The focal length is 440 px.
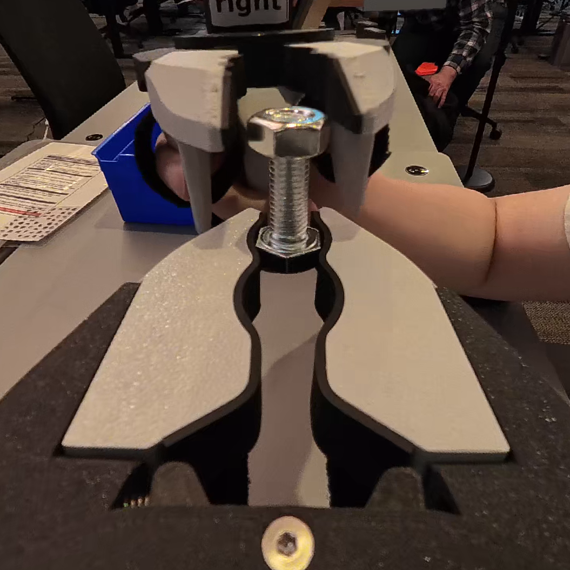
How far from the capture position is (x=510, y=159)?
7.237ft

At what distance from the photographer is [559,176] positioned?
2064 mm

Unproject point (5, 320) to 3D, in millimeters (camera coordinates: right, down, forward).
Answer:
(-277, 30, 440)

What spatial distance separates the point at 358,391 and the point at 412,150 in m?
0.796

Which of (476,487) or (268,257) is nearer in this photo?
(476,487)

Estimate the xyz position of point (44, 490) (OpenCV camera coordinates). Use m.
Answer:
(-0.032, 0.026, 0.061)

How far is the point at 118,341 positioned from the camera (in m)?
0.082

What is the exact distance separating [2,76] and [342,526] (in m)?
4.690

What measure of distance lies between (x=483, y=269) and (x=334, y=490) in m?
0.224

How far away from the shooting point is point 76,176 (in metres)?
0.670

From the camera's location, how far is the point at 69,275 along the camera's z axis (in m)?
0.490

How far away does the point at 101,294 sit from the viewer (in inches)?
18.40

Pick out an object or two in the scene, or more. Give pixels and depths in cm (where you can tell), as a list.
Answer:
- bare forearm (436,238): 36.7 cm
- blue bin (133,176)
- printed sheet (21,199): 61.9 cm
- silver hex bolt (287,171): 9.7 cm
- plaid shirt (473,2): 147.4 cm
- hex nut (287,241): 10.8 cm

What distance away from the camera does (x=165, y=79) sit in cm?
11.2

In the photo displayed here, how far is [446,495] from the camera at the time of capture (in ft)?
0.206

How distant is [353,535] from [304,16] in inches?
34.85
